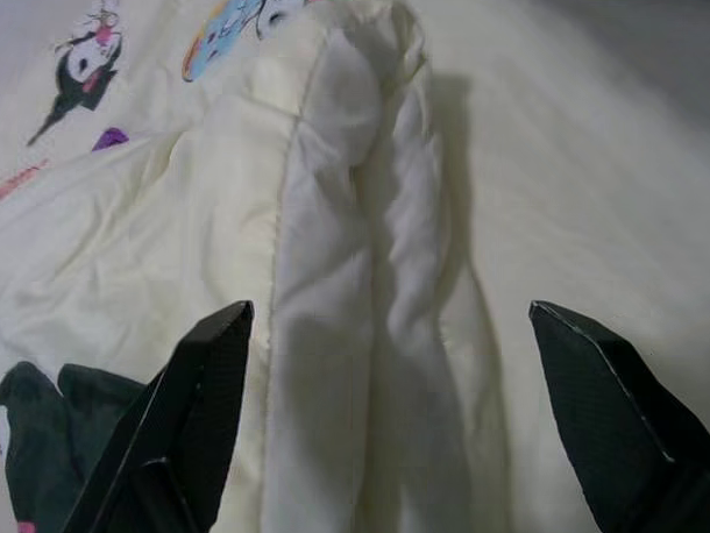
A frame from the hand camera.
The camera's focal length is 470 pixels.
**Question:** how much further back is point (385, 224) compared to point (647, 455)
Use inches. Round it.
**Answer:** 4

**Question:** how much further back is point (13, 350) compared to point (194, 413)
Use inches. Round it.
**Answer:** 7

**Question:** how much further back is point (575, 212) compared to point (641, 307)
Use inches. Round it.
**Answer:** 1

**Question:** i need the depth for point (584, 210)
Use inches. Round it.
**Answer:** 7

